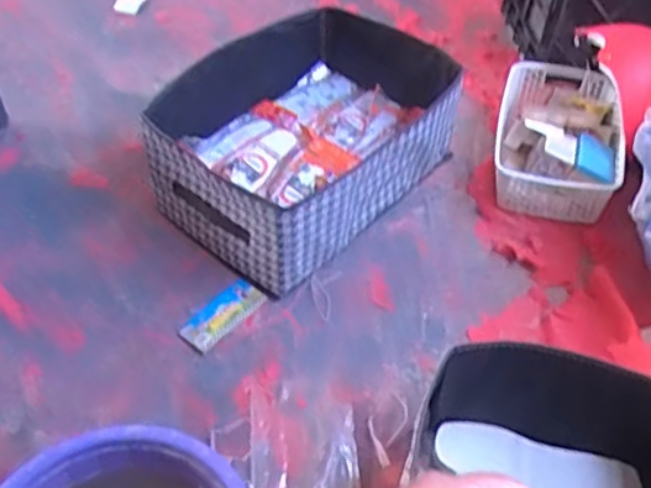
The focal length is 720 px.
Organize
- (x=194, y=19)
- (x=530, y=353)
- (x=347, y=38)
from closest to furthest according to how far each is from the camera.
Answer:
(x=530, y=353), (x=347, y=38), (x=194, y=19)

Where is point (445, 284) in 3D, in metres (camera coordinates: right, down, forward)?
(0.178, 0.060, 1.062)

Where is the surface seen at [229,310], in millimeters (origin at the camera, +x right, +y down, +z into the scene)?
(-136, 94, 1019)

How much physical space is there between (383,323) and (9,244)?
585mm

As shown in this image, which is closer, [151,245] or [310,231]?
[310,231]

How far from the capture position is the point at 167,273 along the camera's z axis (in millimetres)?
1063

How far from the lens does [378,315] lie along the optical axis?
1016 millimetres

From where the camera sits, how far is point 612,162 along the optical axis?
111.3 centimetres

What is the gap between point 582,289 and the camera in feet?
3.39

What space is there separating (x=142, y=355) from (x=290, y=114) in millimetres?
471

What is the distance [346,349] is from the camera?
984 mm

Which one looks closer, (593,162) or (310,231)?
(310,231)

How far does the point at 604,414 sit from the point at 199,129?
0.70 meters

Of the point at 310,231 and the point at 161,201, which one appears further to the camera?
the point at 161,201

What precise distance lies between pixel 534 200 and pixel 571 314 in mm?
204

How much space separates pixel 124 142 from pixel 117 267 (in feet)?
0.97

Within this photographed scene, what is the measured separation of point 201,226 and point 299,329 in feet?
0.70

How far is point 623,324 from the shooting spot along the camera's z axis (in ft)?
3.22

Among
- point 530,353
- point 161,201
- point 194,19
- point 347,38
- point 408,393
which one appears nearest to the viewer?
point 530,353

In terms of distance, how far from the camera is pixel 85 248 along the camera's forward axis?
43.34 inches

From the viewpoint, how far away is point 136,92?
1.37 m

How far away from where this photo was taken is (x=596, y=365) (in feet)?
2.52

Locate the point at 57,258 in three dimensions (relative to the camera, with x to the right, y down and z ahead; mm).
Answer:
(-399, 22, 1081)
